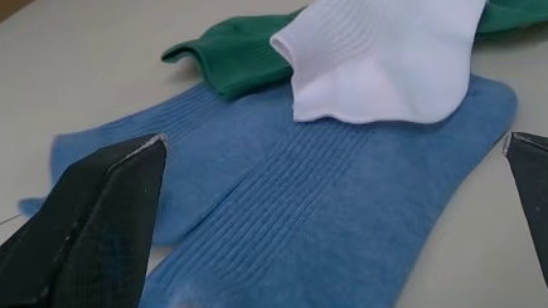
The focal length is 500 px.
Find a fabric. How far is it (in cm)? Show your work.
Pixel: (378, 50)
Edge pixels: (272, 37), (473, 37)
Span in the image = 473 - 272 = 201 px
Real span: about 10.2 cm
Distance from the camera = focal length * real span / span in the image = 500 * 10.2 / 201 = 25.4 cm
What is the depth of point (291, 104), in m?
0.238
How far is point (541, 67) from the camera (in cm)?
25.0
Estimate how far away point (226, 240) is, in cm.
17.4
